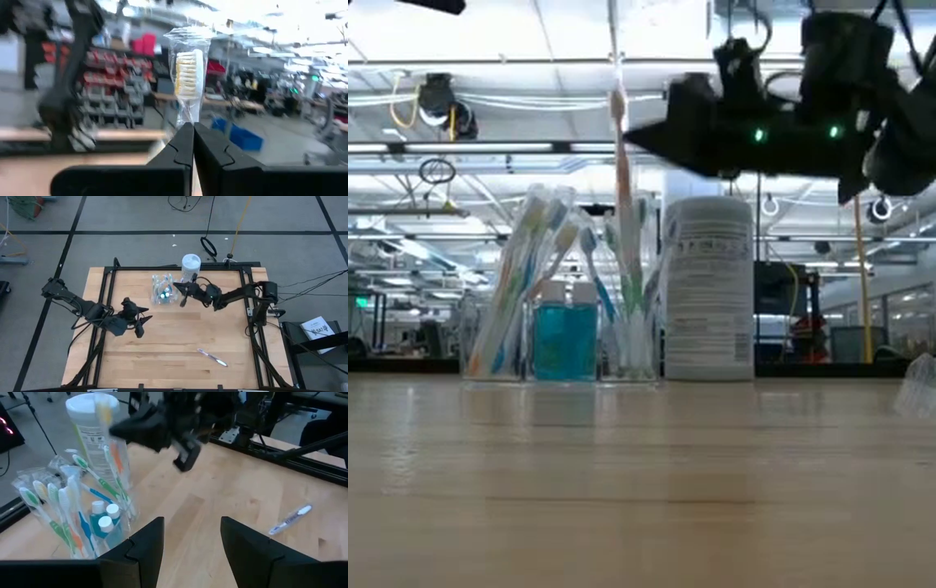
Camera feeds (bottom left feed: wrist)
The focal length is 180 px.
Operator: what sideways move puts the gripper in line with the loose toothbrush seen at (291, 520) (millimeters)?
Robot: Right 283 mm.
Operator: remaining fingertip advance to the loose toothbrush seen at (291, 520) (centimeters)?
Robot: ~29.8 cm.
